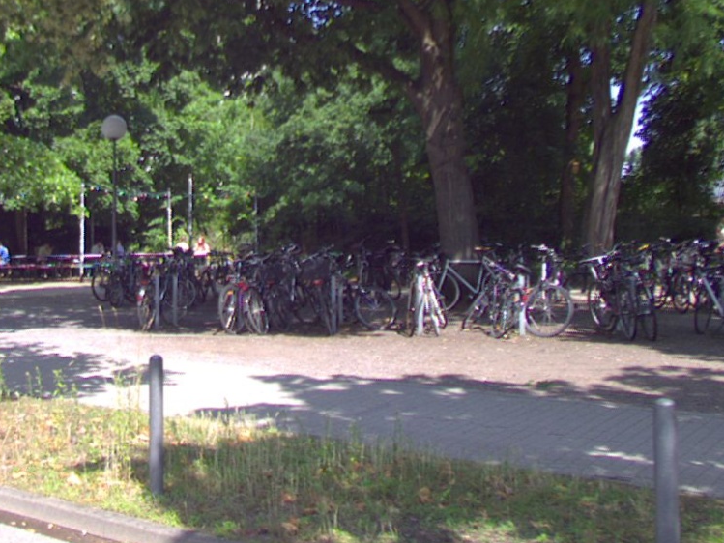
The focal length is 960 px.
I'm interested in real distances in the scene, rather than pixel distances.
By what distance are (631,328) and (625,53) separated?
14973 millimetres

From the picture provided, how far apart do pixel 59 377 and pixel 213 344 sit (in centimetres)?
313

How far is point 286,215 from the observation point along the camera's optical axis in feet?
108

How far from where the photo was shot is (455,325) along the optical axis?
1459 cm

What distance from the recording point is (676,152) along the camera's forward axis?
115 feet

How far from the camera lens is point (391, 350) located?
37.3 ft

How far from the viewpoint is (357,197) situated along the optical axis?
31931 millimetres

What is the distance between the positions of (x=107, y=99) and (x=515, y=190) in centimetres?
1623

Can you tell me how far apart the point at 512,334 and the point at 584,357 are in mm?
2360

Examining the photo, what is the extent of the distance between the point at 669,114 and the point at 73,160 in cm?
2011

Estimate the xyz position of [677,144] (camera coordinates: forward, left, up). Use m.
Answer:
(34.96, -10.10, 4.13)

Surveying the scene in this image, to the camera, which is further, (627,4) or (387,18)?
(627,4)

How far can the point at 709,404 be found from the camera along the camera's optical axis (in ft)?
28.0

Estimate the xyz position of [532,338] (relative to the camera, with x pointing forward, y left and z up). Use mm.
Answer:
(12924, -2033, -805)

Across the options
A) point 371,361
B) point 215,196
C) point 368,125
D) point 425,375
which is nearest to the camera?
point 425,375

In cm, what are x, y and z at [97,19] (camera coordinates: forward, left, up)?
(768, 217, 203)

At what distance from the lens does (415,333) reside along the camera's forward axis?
13302mm

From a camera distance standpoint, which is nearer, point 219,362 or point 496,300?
point 219,362

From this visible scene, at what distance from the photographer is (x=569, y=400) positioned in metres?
8.59

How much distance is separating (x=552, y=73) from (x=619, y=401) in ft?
76.5

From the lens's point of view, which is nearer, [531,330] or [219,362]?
[219,362]

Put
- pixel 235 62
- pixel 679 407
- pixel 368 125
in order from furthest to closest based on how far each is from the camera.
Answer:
pixel 368 125, pixel 235 62, pixel 679 407

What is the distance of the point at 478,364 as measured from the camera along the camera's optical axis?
1051 cm
